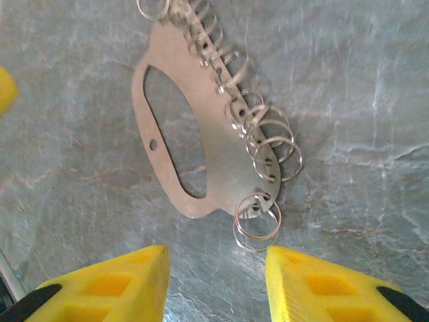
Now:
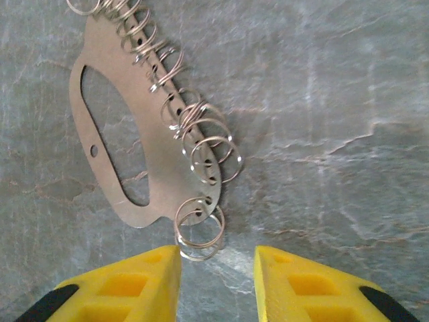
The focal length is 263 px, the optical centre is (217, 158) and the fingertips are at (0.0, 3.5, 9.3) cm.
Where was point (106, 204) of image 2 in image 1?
[162, 195]
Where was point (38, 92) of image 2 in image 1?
[101, 89]
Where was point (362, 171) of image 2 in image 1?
[428, 178]
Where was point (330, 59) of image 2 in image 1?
[400, 68]
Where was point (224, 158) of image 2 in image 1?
[284, 158]
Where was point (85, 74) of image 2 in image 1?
[148, 74]
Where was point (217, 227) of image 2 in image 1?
[273, 223]
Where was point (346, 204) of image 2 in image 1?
[409, 208]
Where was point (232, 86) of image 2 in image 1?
[296, 90]
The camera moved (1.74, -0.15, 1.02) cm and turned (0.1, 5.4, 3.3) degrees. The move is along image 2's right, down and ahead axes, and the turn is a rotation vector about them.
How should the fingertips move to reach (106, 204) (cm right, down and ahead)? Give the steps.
Same point in image 1: (162, 195)
Lens distortion: small
Without the rotation = (162, 195) rotated by (-0.1, -5.4, -3.3) degrees = (138, 200)
Disparity in x = 138 − 106 = 32 px
Pixels from centre = 138 − 217 = -79 px
Depth = (focal length × move right − pixels from centre × move ahead) ÷ disparity = (263 × 1.74 − (-79) × 1.02) ÷ 32 = (457.62 − (-80.58)) ÷ 32 = 538.2 ÷ 32 = 16.8 cm
Right of the camera = (x − centre x) × depth ÷ focal length = (106 − 217) × 16.8 ÷ 263 = -7.1 cm
Down from the camera = (y − centre y) × depth ÷ focal length = (204 − 158) × 16.8 ÷ 263 = 2.9 cm
From the fingertips = (right, down, depth) − fingertips = (-7.1, 2.9, 16.8) − (0.0, 3.5, 9.3) = (-7.1, -0.6, 7.5) cm
Between the fingers? no
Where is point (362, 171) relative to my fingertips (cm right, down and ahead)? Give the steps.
Same point in image 1: (428, 178)
Lens distortion: small
Without the rotation = (428, 178) rotated by (-0.1, -5.4, -3.3) degrees = (391, 166)
Disparity in x = 391 − 362 = 29 px
Pixels from centre = 391 − 217 = 174 px
Depth = (focal length × move right − pixels from centre × move ahead) ÷ disparity = (263 × 1.74 − 174 × 1.02) ÷ 29 = (457.62 − 177.48) ÷ 29 = 280.14 ÷ 29 = 9.7 cm
Right of the camera = (x − centre x) × depth ÷ focal length = (362 − 217) × 9.7 ÷ 263 = 5.3 cm
Down from the camera = (y − centre y) × depth ÷ focal length = (171 − 158) × 9.7 ÷ 263 = 0.5 cm
From the fingertips = (right, down, depth) − fingertips = (5.3, 0.5, 9.7) − (0.0, 3.5, 9.3) = (5.3, -3.0, 0.4) cm
Between the fingers? no
